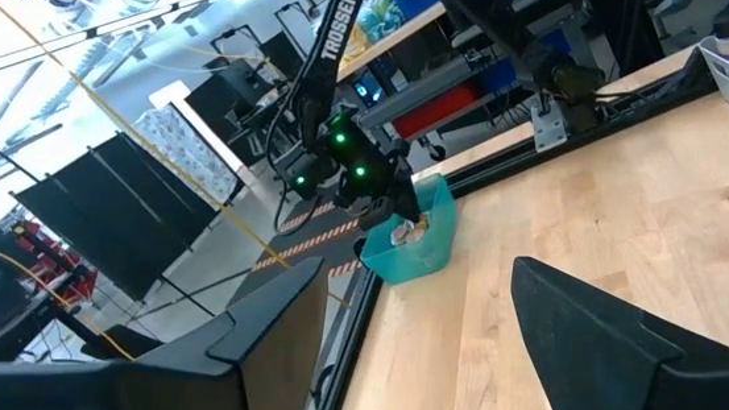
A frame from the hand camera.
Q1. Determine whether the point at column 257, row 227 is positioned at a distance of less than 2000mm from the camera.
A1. no

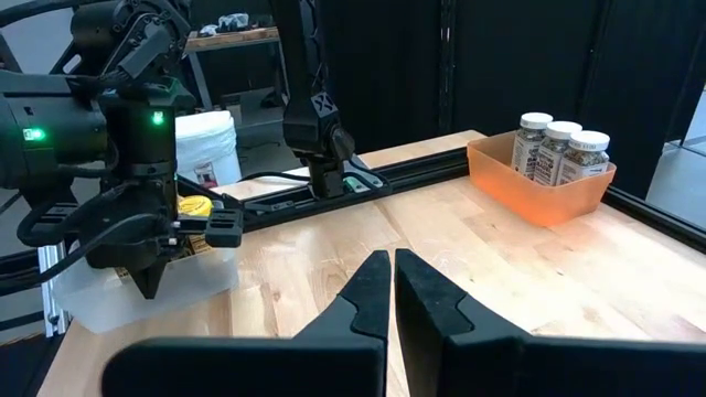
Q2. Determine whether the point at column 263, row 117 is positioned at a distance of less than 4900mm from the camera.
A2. yes

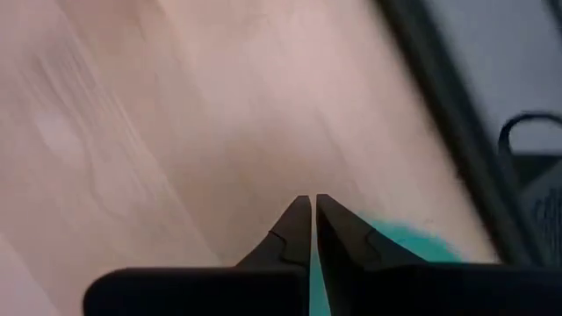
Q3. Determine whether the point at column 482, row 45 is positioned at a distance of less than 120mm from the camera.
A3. no

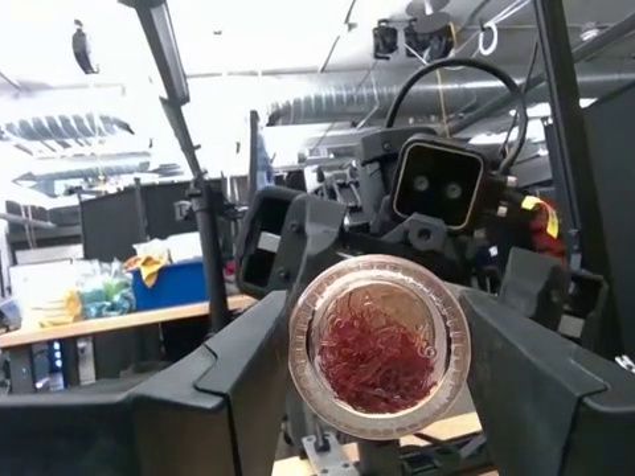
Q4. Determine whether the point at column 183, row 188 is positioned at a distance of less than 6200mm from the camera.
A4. yes

